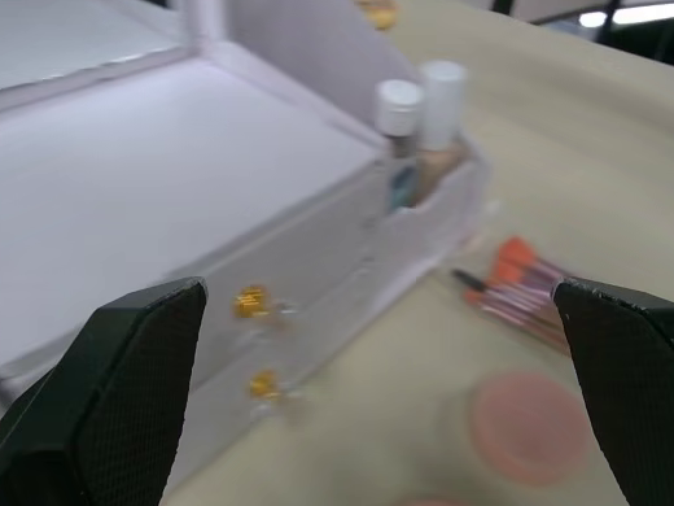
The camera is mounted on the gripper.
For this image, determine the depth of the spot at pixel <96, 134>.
8.1 inches
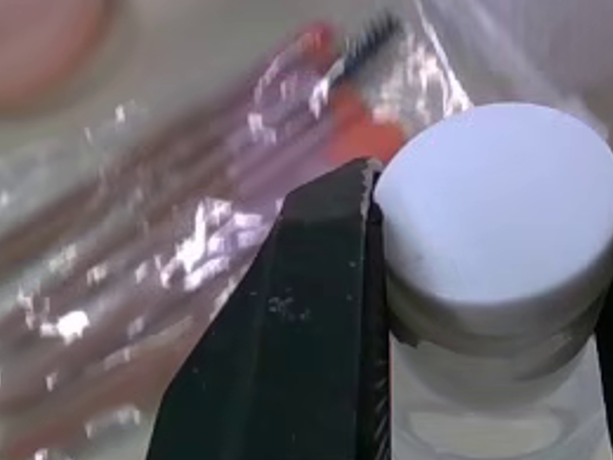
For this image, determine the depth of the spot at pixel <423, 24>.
8.9 inches
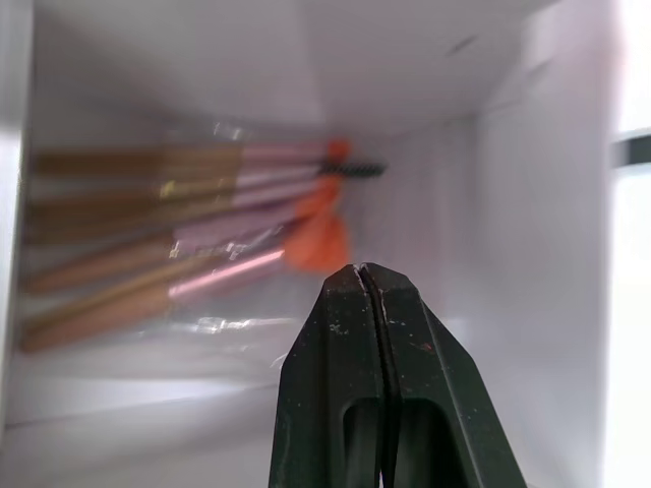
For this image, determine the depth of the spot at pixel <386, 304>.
2.8 inches
